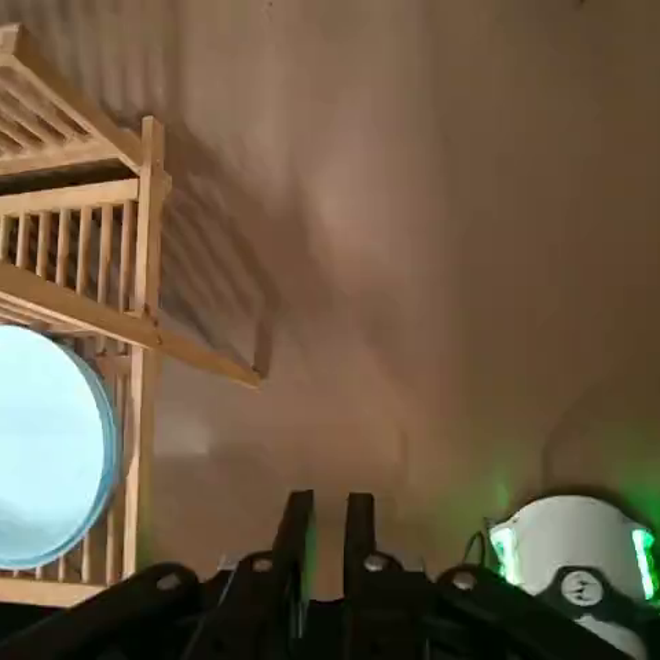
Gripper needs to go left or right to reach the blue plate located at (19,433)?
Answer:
Looks like left.
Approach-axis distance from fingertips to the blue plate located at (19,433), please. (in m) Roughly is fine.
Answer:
0.28 m.
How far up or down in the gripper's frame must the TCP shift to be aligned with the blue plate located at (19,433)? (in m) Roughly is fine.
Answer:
Go 0.06 m down.
